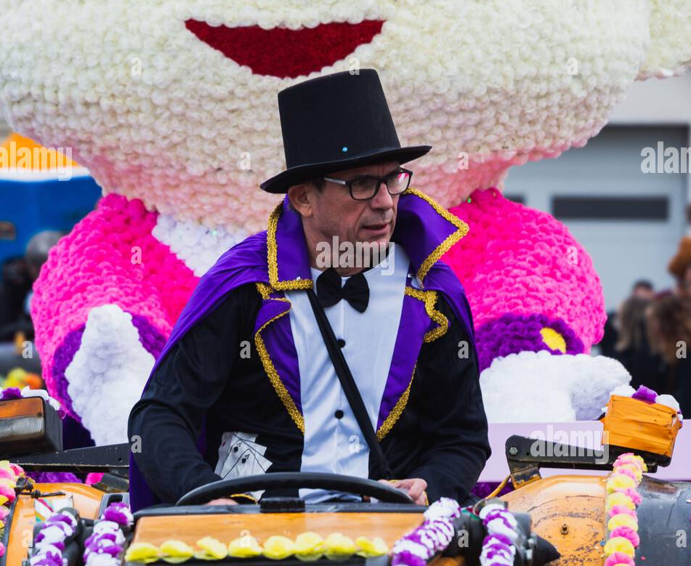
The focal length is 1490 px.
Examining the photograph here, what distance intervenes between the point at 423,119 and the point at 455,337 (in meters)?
1.00

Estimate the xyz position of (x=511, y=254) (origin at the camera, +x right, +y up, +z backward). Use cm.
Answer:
(49, 8, -438)

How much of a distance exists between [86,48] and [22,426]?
120 centimetres

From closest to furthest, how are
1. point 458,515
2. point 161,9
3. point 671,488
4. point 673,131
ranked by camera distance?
1. point 458,515
2. point 671,488
3. point 161,9
4. point 673,131

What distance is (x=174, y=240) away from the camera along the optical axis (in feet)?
14.6

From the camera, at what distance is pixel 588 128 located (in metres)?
4.45

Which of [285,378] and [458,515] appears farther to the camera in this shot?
[285,378]

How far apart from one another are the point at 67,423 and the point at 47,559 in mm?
1663

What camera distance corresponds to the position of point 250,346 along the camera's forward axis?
334cm

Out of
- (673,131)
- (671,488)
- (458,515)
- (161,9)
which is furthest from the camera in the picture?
(673,131)

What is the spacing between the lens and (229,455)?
3408mm

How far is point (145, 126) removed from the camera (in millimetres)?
4252

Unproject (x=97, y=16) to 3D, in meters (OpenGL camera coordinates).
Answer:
(-0.69, 0.74, -4.15)

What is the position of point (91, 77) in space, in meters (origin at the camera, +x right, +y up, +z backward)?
(-0.71, 0.58, -4.19)

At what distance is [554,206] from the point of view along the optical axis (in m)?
15.1

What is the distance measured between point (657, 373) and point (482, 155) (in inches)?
122

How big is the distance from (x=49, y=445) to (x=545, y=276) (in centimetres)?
157

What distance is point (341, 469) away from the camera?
3.33 m

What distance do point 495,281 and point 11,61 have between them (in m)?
1.52

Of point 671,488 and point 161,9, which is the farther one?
point 161,9

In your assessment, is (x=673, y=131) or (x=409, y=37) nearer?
(x=409, y=37)

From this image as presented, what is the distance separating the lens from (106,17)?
414 centimetres

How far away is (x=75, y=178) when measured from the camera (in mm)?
8247
